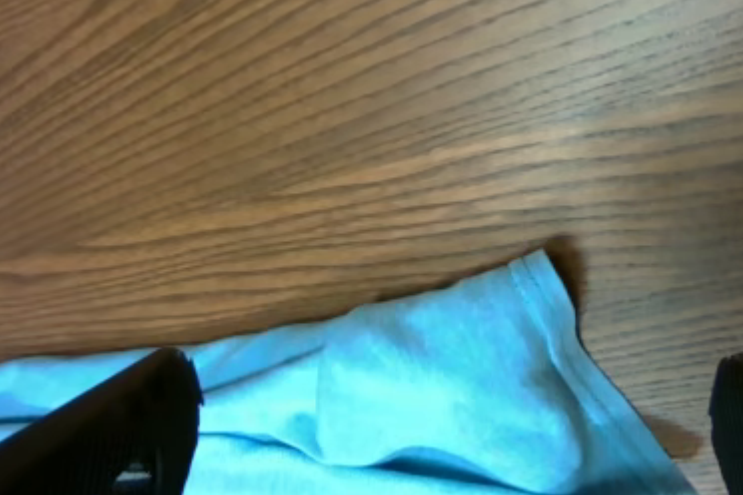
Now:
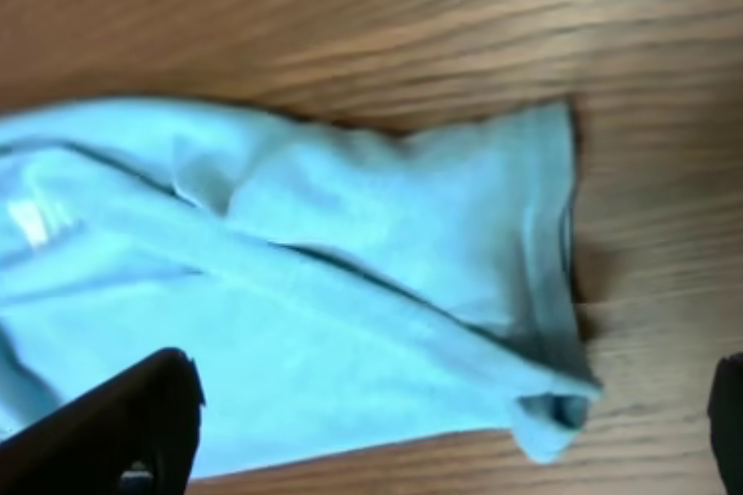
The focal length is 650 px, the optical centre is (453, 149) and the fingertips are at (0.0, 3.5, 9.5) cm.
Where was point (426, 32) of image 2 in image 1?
[418, 167]
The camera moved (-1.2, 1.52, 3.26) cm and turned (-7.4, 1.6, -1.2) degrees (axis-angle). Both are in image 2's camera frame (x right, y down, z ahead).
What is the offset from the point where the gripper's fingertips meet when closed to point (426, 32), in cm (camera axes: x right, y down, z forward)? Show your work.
In image 1: (418, 167)
Lens distortion: small
Corrected for the turn = (418, 167) rotated by (7.4, -1.6, 1.2) degrees = (400, 82)
Parallax in y = 82 - 32 = 50 px
Pixels from centre = 82 - 149 = -67 px
Depth = (focal length · move down - pixels from centre · move ahead) / parallax = (650 · 1.52 - (-67) · 3.26) / 50 = (988 - (-218.42)) / 50 = 1206.42 / 50 = 24.1 cm
Right of the camera = (x - centre x) · depth / focal length = (426 - 453) · 24.1 / 650 = -1.0 cm
Down from the camera = (y - centre y) · depth / focal length = (32 - 149) · 24.1 / 650 = -4.3 cm
Offset = (right, down, depth) - fingertips = (-1.0, -4.3, 24.1) - (0.0, 3.5, 9.5) = (-1.0, -7.8, 14.6) cm
Between the fingers? no
